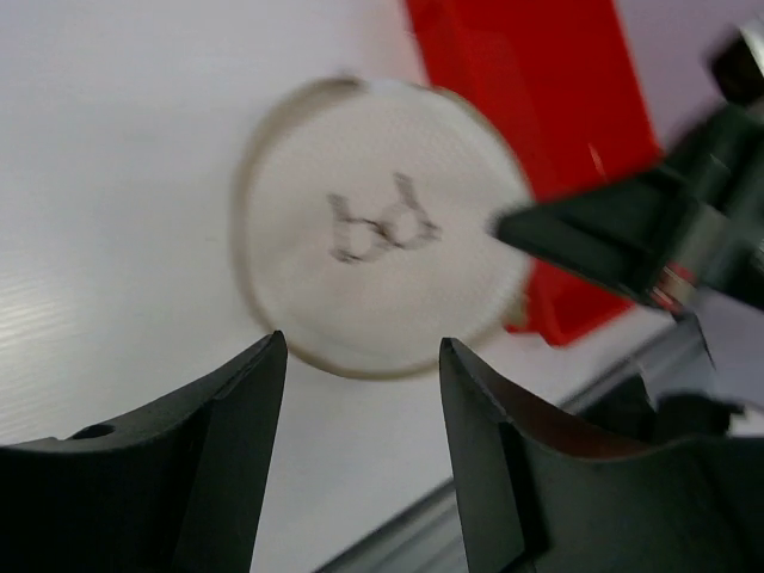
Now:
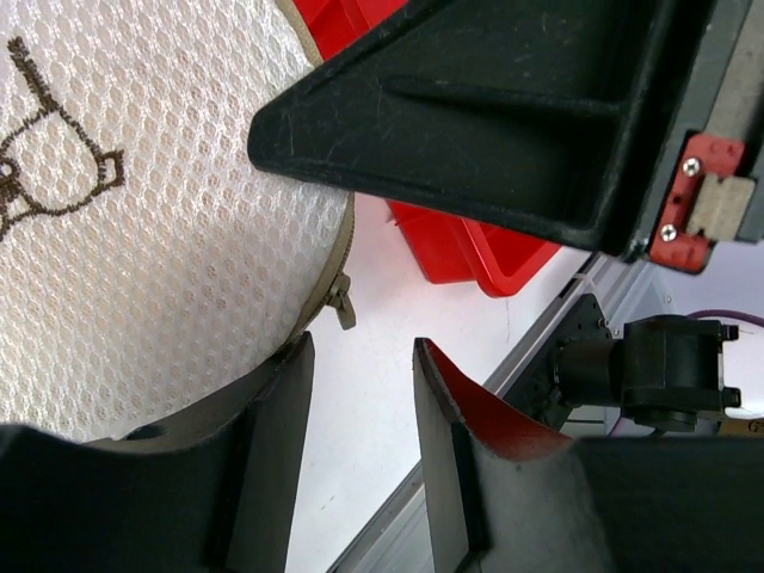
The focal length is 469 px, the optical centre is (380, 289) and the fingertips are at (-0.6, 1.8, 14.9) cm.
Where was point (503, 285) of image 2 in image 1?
[559, 338]
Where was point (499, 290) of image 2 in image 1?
[556, 341]
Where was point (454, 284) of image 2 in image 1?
[525, 338]
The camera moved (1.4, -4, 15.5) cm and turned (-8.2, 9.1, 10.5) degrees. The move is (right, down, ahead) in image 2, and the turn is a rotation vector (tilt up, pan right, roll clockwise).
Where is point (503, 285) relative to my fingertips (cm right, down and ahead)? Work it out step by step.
Match in image 1: (559, 338)
Lens distortion: small
Corrected for the turn = (559, 338) rotated by (8.2, -9.1, -10.5) degrees = (478, 245)
Shift in y = 245 - 285 = -40 px
Pixels from centre = 245 - 289 = -44 px
Depth = (focal length * move down - pixels from centre * move ahead) / shift = (469 * (-4) - (-44) * 15.5) / (-40) = (-1876 - (-682)) / (-40) = -1194 / (-40) = 29.9 cm
Right of the camera = (x - centre x) * depth / focal length = (503 - 380) * 29.9 / 469 = 7.8 cm
Down from the camera = (y - centre y) * depth / focal length = (285 - 289) * 29.9 / 469 = -0.3 cm
From the fingertips = (right, down, depth) - fingertips = (7.8, -0.3, 29.9) - (-0.6, 1.8, 14.9) = (8.4, -2.1, 15.0) cm
If I closed now, would that point be between the fingertips? no
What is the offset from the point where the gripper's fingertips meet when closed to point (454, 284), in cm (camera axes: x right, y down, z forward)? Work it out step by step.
Match in image 1: (525, 338)
Lens distortion: small
Corrected for the turn = (525, 338) rotated by (8.2, -9.1, -10.5) degrees = (447, 251)
Shift in y = 251 - 284 = -33 px
Pixels from centre = 251 - 289 = -38 px
Depth = (focal length * move down - pixels from centre * move ahead) / shift = (469 * (-4) - (-38) * 15.5) / (-33) = (-1876 - (-589)) / (-33) = -1287 / (-33) = 39.0 cm
Right of the camera = (x - centre x) * depth / focal length = (454 - 380) * 39.0 / 469 = 6.2 cm
Down from the camera = (y - centre y) * depth / focal length = (284 - 289) * 39.0 / 469 = -0.4 cm
From the fingertips = (right, down, depth) - fingertips = (6.2, -0.4, 39.0) - (-0.6, 1.8, 14.9) = (6.8, -2.2, 24.1) cm
If I closed now, would that point be between the fingertips? no
